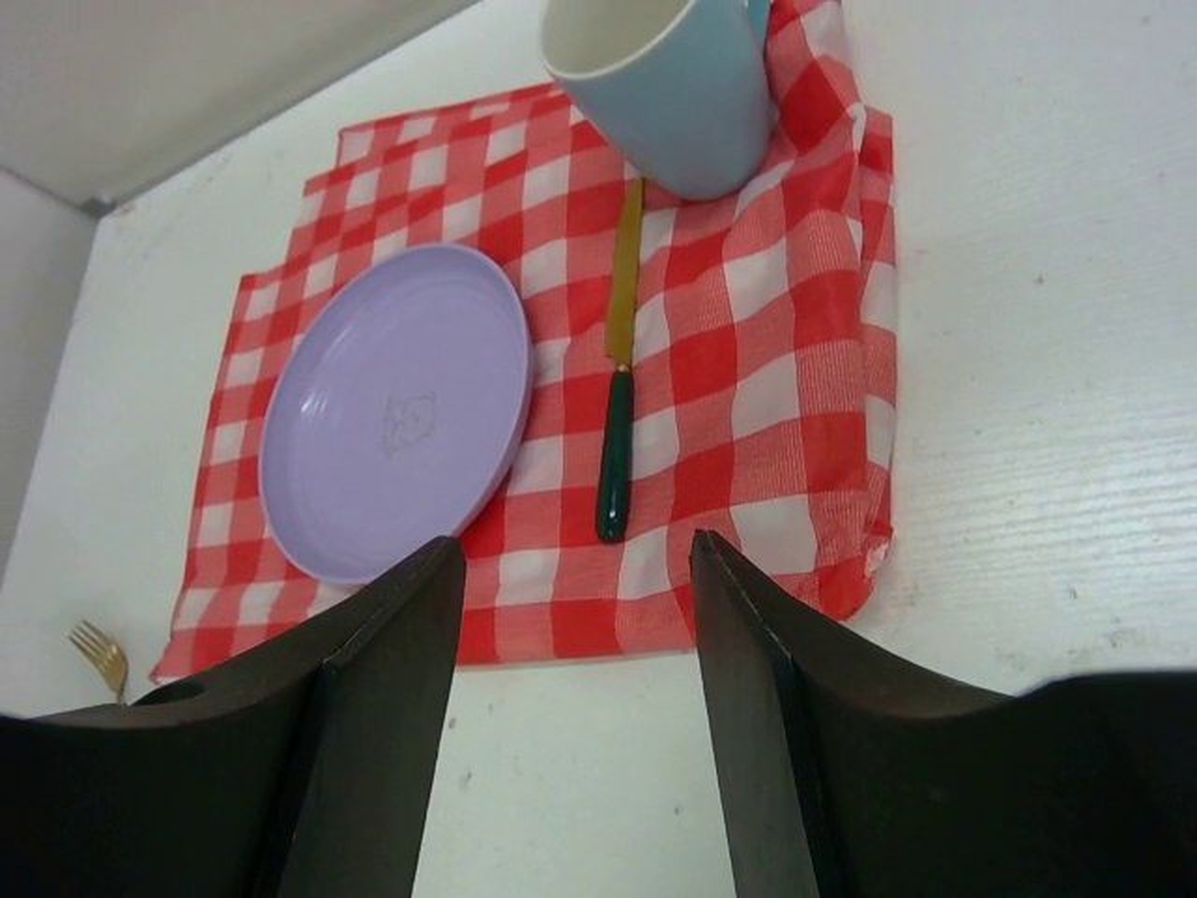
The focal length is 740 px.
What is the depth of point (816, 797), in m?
0.062
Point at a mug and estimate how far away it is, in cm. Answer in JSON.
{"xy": [663, 73], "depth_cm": 28.2}
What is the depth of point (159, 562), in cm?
53.0
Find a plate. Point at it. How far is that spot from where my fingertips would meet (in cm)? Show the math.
Where the fingertips would meet: pixel (576, 550), depth: about 14.9 cm
Plate: pixel (397, 416), depth: about 43.0 cm
Forward = object depth - fingertip depth = 43.0 - 14.9 = 28.1 cm
Right of the fingertips: about -11.4 cm
Down from the fingertips: about -4.1 cm
Total distance = sqrt(forward^2 + right^2 + down^2) = sqrt(28.1^2 + (-11.4)^2 + (-4.1)^2) = 30.6 cm
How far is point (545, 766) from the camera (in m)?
0.332
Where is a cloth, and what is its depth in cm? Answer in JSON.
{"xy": [767, 313], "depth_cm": 30.1}
